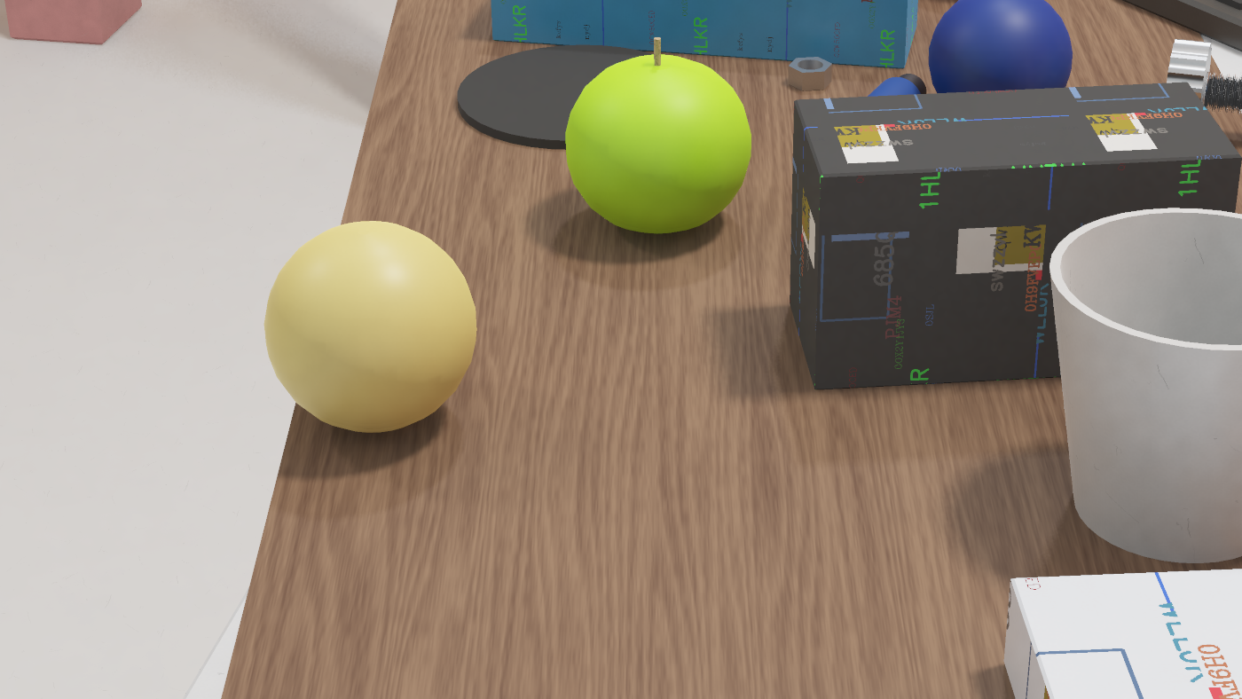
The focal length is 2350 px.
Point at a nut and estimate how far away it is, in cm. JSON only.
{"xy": [810, 74], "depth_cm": 97.8}
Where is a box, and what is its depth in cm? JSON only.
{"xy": [973, 218], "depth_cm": 74.1}
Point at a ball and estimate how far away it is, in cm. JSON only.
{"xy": [370, 326], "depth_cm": 70.9}
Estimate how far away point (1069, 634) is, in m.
0.603
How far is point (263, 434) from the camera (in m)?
1.910
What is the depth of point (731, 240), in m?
0.863
